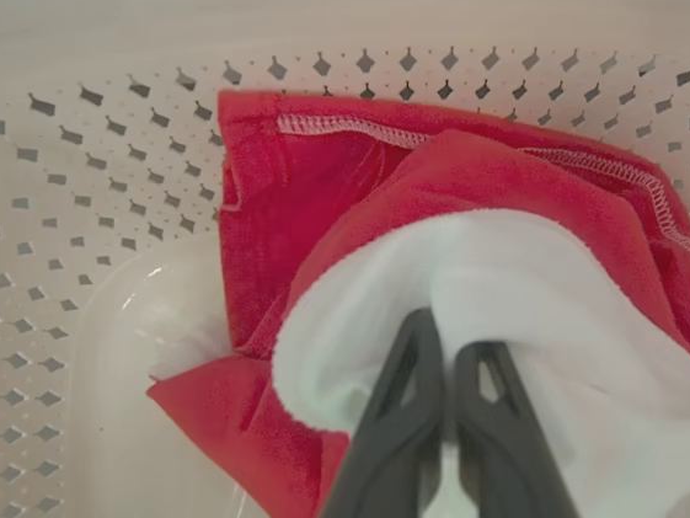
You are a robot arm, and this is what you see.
**Question:** camera to the spot at [112, 462] distance pls
**Answer:** 25.1 cm

**Question:** camera to the spot at [94, 508] distance pls
**Answer:** 24.7 cm

**Question:** camera to the spot at [686, 95] distance pls
**Answer:** 14.1 cm

**Question:** camera to the spot at [165, 449] distance pls
**Answer:** 24.9 cm

**Question:** camera to the spot at [92, 480] distance pls
**Answer:** 24.9 cm

**Question:** camera to the spot at [138, 503] distance pls
**Answer:** 24.8 cm

